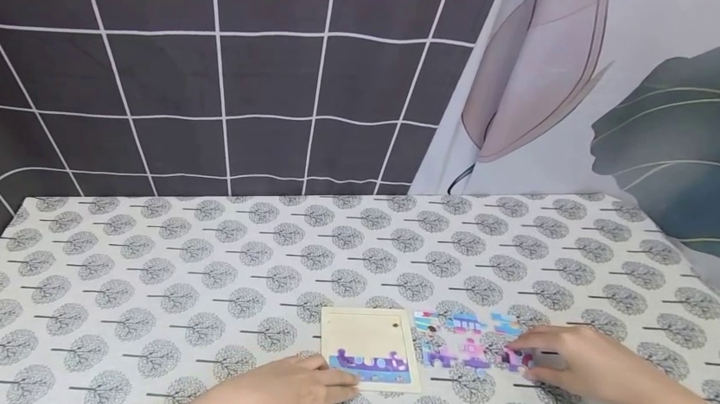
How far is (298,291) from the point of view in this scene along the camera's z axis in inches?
21.32

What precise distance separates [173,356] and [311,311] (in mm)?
178

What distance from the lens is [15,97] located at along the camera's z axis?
1.452 ft

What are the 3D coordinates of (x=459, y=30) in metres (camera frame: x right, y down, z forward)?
(0.110, -0.219, 0.501)

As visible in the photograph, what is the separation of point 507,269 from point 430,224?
0.125m

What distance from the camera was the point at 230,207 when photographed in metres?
0.632

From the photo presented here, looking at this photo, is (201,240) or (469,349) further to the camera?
(201,240)

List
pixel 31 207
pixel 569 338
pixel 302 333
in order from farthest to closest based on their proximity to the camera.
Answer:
pixel 31 207 → pixel 302 333 → pixel 569 338

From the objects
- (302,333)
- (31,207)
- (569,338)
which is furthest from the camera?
(31,207)

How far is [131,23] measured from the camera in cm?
40.5

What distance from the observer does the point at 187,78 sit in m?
0.473

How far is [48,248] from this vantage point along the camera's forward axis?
520mm

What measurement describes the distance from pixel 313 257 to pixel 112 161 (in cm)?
34.1

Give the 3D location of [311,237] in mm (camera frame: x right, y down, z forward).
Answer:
(-74, 60, 614)

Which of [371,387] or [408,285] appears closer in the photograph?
[371,387]

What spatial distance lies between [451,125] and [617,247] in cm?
31.6

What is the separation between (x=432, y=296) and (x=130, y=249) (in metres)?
0.431

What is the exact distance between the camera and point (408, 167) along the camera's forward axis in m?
0.665

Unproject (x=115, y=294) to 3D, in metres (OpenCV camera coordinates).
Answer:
(-0.321, 0.137, 0.485)

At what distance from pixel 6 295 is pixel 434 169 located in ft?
2.113

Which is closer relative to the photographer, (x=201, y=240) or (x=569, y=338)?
(x=569, y=338)

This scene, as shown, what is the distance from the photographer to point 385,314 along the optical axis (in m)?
0.530

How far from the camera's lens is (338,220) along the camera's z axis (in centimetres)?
64.8
